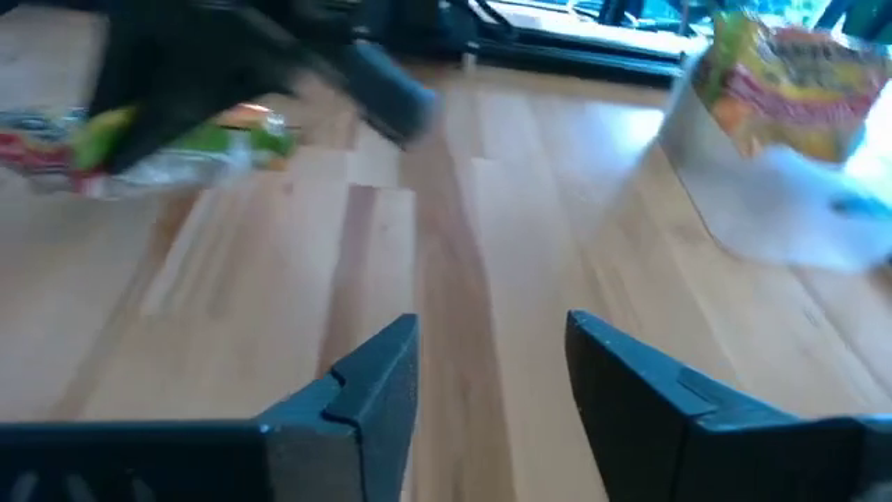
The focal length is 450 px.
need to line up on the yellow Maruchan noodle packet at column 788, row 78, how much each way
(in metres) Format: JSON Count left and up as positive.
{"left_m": -0.250, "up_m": 0.060}
